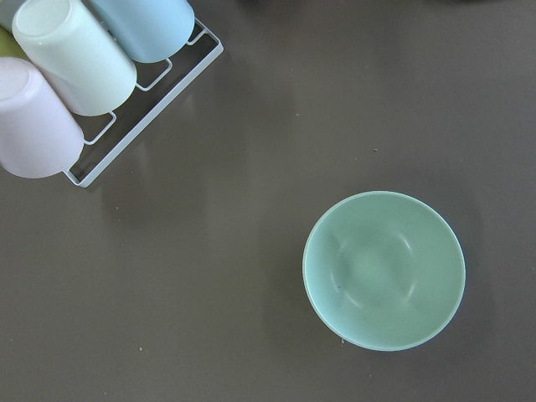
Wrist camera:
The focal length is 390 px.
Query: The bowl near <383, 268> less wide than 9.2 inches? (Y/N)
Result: Y
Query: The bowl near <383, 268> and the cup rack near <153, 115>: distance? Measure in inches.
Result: Straight line: 11.7 inches.
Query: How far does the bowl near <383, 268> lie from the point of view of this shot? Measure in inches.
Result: Depth: 15.0 inches.
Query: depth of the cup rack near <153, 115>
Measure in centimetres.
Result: Estimated at 43.8 centimetres.
